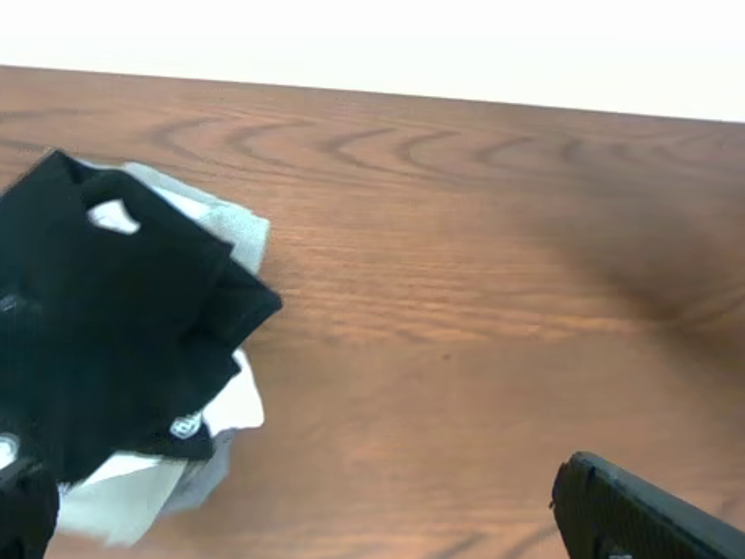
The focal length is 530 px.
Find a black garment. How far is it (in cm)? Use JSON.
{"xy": [66, 324], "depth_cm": 32.0}
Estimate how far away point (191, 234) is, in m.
0.391
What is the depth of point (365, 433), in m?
0.477
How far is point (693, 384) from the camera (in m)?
0.575
